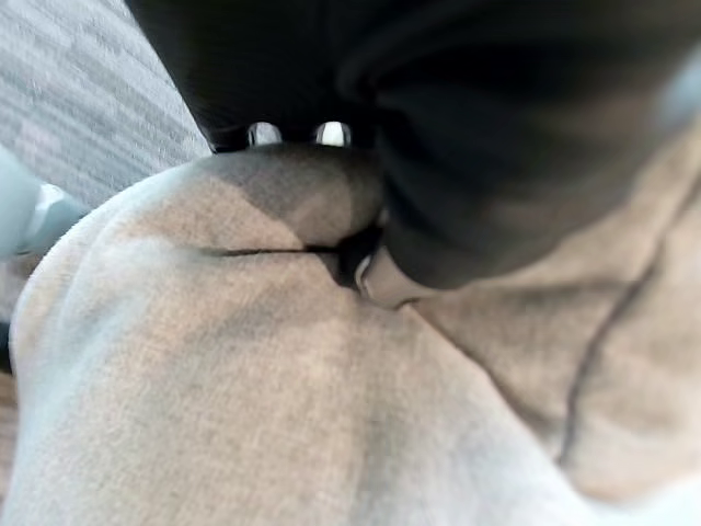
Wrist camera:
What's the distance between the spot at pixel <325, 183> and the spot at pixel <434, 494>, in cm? Looks like 8.0 centimetres.
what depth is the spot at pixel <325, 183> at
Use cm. It's 8.9 centimetres away.
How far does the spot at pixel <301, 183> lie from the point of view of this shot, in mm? I'd say 89 millimetres.
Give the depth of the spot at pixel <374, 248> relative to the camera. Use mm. Its depth is about 91 millimetres.
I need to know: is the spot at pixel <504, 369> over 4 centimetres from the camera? yes
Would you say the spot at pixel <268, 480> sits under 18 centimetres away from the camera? yes
